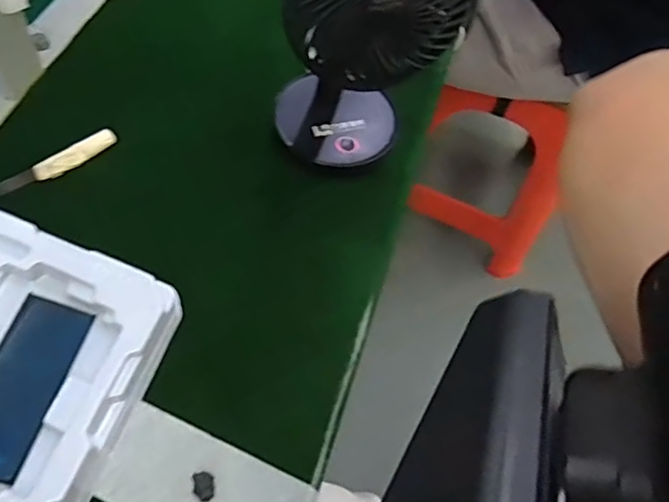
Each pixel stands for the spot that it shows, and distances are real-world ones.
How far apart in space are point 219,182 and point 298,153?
119 millimetres

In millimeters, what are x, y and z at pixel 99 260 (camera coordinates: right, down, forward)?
(-138, 6, 322)

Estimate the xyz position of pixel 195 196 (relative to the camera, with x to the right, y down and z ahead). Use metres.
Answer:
(-0.122, -0.048, 0.487)

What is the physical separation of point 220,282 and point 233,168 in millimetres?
99

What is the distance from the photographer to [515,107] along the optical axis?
3.016ft

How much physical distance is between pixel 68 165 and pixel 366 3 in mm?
235

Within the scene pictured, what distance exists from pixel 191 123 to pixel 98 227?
0.391 feet

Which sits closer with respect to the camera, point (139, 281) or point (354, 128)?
point (139, 281)

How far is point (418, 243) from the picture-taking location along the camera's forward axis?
1.140m

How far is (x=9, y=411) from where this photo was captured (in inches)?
11.41

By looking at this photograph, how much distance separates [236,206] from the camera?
1.619 feet

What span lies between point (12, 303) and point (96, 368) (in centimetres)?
6.5

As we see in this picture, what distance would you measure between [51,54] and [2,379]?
274mm

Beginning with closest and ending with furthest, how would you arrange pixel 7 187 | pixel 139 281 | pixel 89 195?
pixel 139 281, pixel 7 187, pixel 89 195

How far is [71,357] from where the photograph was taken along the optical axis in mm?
307

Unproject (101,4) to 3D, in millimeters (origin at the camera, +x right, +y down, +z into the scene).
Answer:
(-208, -219, 465)

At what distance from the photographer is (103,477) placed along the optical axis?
309 mm

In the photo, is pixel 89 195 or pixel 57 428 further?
pixel 89 195

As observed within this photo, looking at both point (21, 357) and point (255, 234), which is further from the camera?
point (255, 234)

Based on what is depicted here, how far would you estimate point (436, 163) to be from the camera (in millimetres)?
1398

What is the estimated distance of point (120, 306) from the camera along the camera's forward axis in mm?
312

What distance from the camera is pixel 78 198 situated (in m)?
0.455

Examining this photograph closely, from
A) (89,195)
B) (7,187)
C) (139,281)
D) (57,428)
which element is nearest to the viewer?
(57,428)
